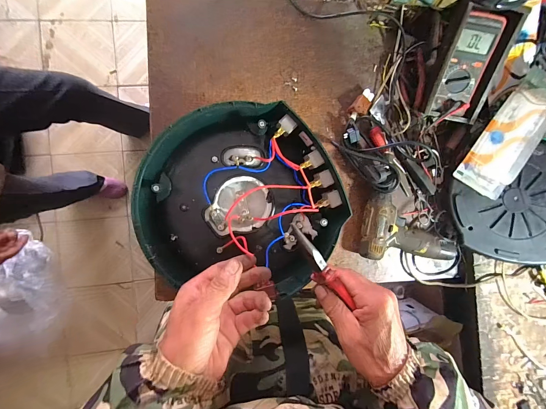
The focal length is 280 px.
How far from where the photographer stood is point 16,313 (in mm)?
1074

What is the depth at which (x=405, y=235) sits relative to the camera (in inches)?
21.26

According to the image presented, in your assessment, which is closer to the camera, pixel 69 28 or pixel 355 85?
pixel 355 85

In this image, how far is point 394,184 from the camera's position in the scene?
52.2 centimetres

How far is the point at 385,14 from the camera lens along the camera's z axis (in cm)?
54.9

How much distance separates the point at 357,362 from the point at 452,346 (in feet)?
3.360

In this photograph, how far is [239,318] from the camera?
0.306 metres

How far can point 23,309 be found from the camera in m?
1.088

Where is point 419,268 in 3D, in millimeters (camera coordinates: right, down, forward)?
(318, 138, 585)

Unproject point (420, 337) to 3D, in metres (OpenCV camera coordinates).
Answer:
(0.601, 0.535, 1.107)

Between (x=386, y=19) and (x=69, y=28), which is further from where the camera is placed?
(x=69, y=28)

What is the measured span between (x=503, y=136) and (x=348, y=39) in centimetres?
35.8

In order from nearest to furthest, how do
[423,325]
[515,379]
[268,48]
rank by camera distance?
[268,48] → [515,379] → [423,325]

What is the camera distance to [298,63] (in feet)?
1.756

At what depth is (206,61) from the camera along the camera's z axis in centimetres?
51.7

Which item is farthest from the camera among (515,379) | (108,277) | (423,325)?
(108,277)

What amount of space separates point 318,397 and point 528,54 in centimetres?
68.6

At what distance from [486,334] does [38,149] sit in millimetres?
1580

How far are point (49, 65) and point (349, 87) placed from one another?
4.134 ft

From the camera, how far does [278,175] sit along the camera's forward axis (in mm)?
386

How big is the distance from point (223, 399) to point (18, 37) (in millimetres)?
1537

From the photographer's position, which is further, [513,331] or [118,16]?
[118,16]

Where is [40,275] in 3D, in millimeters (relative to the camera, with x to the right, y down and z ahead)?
(-818, 248, 1029)
